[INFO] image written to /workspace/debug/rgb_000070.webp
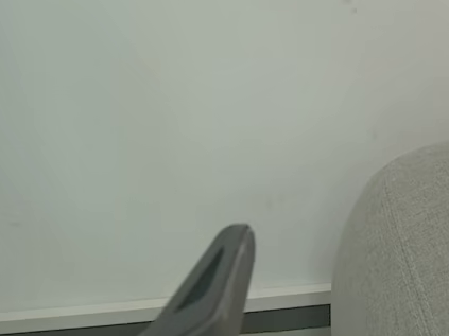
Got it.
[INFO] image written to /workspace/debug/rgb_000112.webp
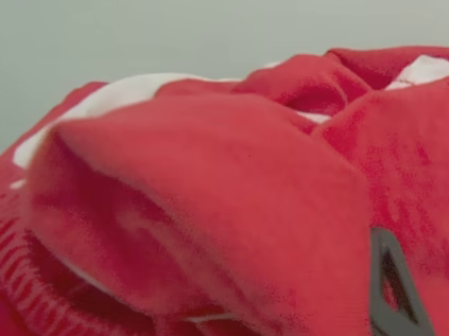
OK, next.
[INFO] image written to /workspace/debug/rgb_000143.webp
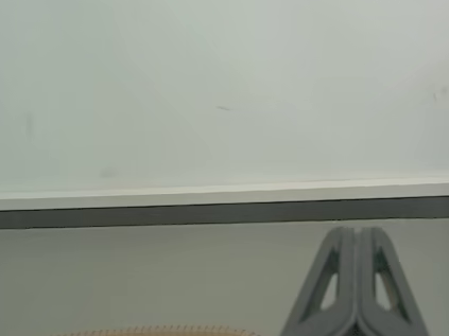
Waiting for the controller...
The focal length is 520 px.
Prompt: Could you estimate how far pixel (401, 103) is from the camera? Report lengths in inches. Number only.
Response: 24.7

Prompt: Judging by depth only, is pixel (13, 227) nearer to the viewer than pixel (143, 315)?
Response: No.

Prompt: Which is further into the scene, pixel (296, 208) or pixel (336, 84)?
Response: pixel (296, 208)

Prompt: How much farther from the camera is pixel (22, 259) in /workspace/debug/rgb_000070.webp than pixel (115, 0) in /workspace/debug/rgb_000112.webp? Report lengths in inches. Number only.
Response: 11.0

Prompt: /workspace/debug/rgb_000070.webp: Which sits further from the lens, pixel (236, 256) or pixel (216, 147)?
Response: pixel (216, 147)

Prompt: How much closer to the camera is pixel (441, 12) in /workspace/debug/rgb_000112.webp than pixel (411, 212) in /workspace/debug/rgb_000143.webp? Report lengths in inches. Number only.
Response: 8.4

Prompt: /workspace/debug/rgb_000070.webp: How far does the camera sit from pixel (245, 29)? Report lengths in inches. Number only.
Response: 19.8

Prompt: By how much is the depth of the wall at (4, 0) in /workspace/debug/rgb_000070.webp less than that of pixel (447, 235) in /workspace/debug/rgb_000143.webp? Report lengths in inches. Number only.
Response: 6.6

